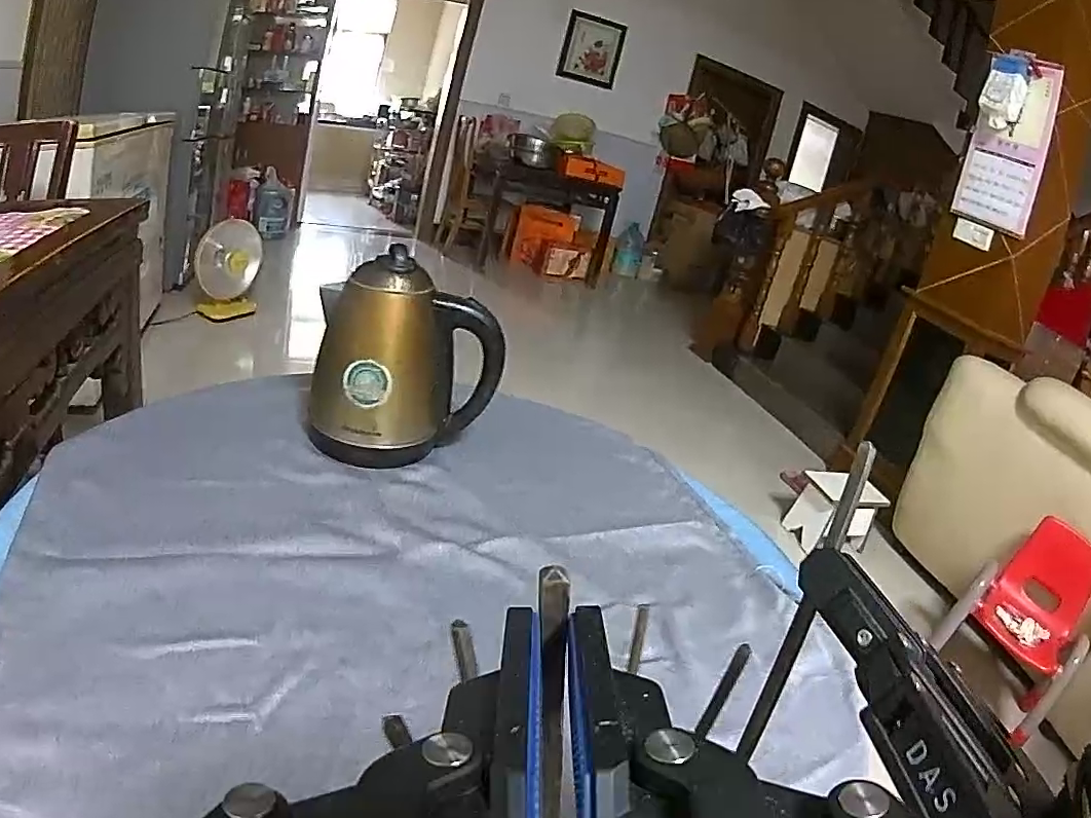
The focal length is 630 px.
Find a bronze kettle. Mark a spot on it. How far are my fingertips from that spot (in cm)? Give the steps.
Where the fingertips would meet: at (540, 627), depth ~ 13.1 cm
Bronze kettle: at (380, 391), depth ~ 64.5 cm
Forward = object depth - fingertip depth = 64.5 - 13.1 = 51.4 cm
Right of the fingertips ~ -16.9 cm
Down from the fingertips ~ -11.0 cm
Distance = sqrt(forward**2 + right**2 + down**2) = sqrt(51.4**2 + (-16.9)**2 + (-11.0)**2) = 55.2 cm
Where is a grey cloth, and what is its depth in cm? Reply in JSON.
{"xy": [215, 603], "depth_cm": 45.5}
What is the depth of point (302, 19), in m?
3.43
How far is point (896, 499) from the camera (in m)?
2.12
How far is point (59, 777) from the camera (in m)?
0.28
